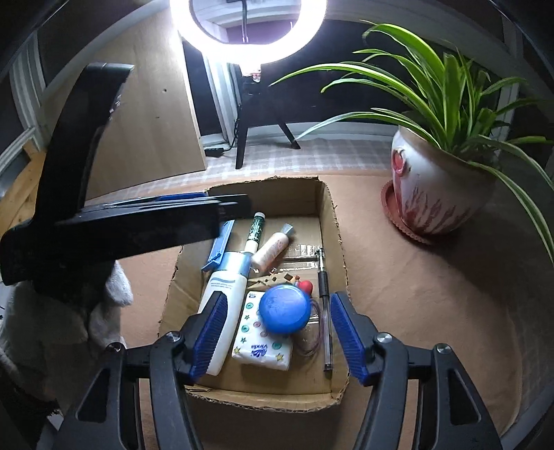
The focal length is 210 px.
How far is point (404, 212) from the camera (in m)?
0.264
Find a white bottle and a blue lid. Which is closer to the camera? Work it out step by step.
White bottle: pixel (277, 242), depth: about 26.2 cm
Blue lid: pixel (285, 306), depth: about 18.3 cm
Depths: 18.3 < 26.2
Answer: blue lid
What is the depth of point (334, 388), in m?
0.158
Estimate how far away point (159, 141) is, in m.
0.392
